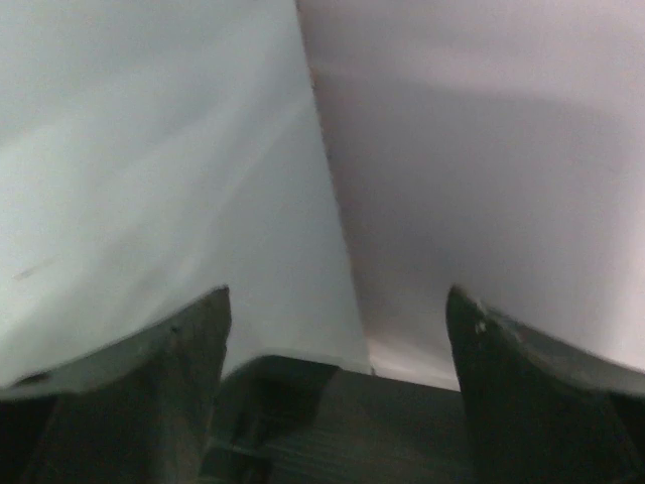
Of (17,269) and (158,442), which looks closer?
(158,442)

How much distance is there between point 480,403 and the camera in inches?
4.33

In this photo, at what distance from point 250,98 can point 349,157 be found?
0.338 feet

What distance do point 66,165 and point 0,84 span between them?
29mm

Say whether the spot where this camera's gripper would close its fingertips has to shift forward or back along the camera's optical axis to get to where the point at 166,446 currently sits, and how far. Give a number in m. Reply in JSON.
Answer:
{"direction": "back", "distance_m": 0.053}

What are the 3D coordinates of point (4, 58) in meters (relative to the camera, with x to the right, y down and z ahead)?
(-0.088, -0.051, 0.123)

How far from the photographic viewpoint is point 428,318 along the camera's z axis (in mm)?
378

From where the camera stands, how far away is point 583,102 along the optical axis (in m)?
0.19

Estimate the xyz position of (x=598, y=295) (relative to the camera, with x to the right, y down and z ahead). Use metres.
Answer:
(0.174, 0.034, 0.264)

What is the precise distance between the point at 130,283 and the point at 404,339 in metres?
0.30

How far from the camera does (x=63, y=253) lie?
0.15 meters

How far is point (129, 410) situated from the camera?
0.08 m

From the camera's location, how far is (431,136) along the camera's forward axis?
25.2cm

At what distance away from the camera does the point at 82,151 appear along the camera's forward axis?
0.484ft

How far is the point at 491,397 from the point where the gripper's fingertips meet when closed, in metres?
0.06

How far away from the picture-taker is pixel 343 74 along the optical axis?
9.98 inches

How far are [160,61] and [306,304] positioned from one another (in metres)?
0.19

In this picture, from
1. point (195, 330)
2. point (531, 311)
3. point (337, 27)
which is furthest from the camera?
point (531, 311)

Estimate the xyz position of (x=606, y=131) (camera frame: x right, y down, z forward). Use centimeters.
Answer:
(13.4, -5.2, 19.7)

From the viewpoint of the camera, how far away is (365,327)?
1.392 feet

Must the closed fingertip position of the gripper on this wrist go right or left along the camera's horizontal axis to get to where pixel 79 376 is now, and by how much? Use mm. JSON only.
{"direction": "left", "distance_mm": 47}

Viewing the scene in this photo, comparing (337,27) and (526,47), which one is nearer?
(526,47)

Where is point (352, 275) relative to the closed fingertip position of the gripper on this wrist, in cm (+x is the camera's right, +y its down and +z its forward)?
(2.1, 0.9, 21.9)

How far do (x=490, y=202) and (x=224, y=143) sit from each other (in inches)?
6.32

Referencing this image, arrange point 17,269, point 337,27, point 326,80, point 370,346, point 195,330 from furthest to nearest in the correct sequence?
point 370,346 → point 326,80 → point 337,27 → point 17,269 → point 195,330

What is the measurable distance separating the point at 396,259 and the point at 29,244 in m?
0.26

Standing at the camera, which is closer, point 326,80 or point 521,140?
point 521,140
